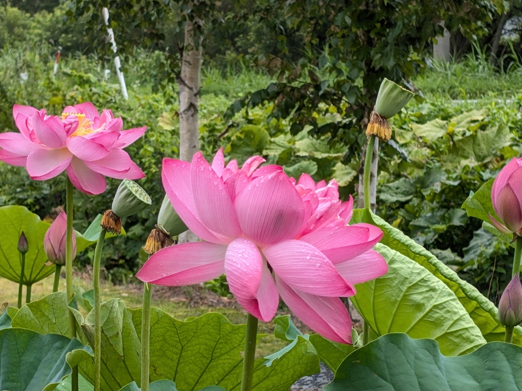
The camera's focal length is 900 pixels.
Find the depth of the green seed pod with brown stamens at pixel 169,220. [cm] That's 95.1 centimetres.
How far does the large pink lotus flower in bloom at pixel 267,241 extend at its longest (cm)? Probably 23.2 centimetres.
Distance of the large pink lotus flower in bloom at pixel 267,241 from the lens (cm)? The large pink lotus flower in bloom at pixel 267,241 sits about 89.0 centimetres away.
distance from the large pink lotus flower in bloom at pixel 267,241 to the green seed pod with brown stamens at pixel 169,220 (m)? Around 0.123 metres.
